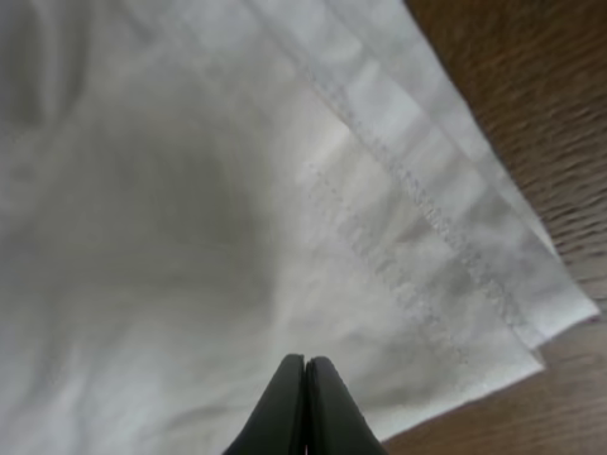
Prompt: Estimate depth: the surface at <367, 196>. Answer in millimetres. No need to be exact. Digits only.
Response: 112

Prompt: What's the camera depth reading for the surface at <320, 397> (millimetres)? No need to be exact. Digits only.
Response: 70

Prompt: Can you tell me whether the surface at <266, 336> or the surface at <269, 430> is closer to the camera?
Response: surface at <269, 430>

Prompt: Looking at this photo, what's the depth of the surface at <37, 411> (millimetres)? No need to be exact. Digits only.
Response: 156

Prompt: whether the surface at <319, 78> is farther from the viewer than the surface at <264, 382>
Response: No

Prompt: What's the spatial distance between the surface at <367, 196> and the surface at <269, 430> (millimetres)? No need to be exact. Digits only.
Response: 68

